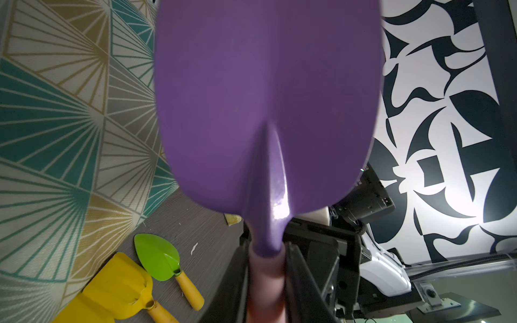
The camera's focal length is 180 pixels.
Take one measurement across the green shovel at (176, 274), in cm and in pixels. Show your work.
True span ≈ 21.6 cm
Edges: (136, 234), (204, 302)
Apparent span = sqrt((204 - 136)^2 + (302 - 234)^2) = 96 px
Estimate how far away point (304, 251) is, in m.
0.13
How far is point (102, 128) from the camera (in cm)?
19.9
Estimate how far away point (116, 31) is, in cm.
23.9
